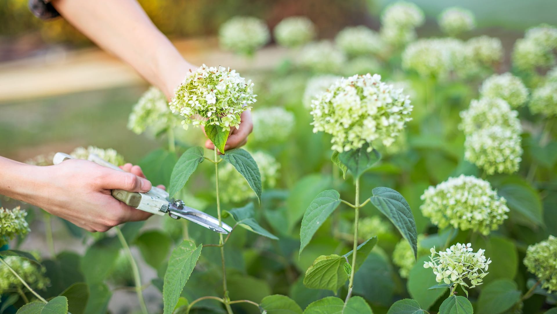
**How far into the scene is the large serrated leaf at (179,272), counting from the camera?**
around 0.626 metres

**In terms of distance to the camera, which is greater: the pruning shears at (156,199) or the green-tinged flower head at (361,112)?**
the pruning shears

**For this image, determine the depth of the spot at pixel (89,221).**
around 0.668 metres

